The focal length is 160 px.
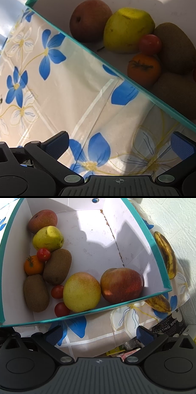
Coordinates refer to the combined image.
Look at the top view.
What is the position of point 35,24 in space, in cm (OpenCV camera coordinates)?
(-16.0, -17.6, 34.3)

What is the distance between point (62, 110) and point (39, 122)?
64 mm

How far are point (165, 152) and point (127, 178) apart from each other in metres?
0.14

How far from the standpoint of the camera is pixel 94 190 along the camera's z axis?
0.05 meters

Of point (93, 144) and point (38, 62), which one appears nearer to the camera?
point (93, 144)

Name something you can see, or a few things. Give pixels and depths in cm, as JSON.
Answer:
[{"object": "flowered worktop", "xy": [97, 107], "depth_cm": 23.3}]

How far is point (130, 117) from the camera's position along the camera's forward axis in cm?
20.9

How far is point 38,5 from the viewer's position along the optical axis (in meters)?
0.21

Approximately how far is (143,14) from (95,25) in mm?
67

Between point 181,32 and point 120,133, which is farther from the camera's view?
point 120,133

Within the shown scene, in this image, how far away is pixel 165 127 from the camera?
0.607ft

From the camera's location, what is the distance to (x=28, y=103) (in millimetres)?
310

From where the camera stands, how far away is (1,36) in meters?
0.41

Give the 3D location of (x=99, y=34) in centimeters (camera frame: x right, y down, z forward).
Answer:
(0.1, -8.9, 21.0)

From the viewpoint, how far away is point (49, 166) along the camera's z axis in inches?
2.79

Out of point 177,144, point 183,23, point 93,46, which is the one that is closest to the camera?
point 177,144

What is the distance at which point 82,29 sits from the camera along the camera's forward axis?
0.21m

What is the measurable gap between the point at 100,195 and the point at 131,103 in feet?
0.55
